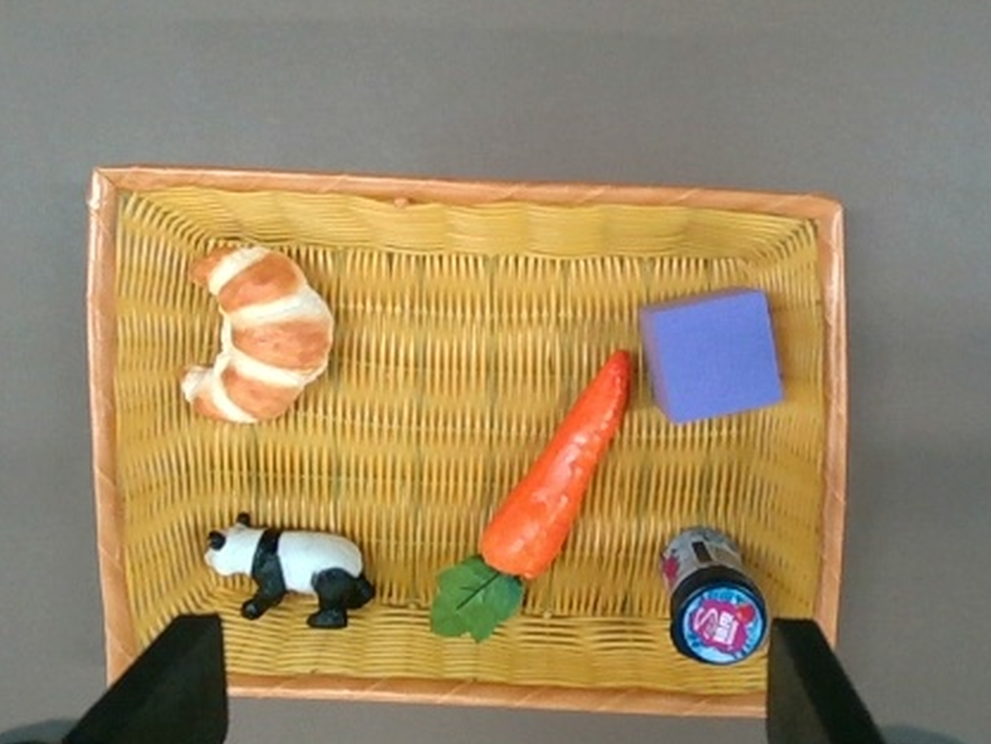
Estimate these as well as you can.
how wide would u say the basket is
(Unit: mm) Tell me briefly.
Probably around 278 mm.
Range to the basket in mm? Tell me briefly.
Close to 541 mm.
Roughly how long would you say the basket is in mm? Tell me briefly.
About 394 mm.
